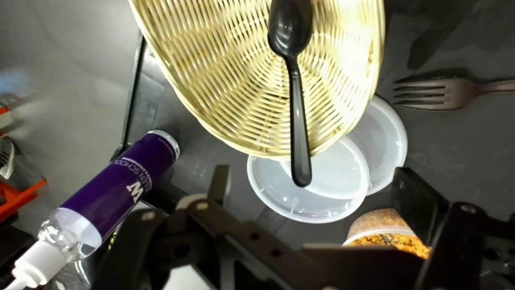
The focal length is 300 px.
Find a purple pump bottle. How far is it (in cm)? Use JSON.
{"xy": [125, 181], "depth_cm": 28.0}
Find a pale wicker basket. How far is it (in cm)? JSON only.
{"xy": [241, 80], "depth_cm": 26.5}
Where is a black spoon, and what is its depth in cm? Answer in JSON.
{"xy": [295, 92], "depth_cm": 21.7}
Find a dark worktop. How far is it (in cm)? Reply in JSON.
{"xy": [470, 148], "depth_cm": 24.5}
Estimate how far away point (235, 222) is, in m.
0.10
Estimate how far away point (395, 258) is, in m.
0.09
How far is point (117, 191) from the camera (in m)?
0.27
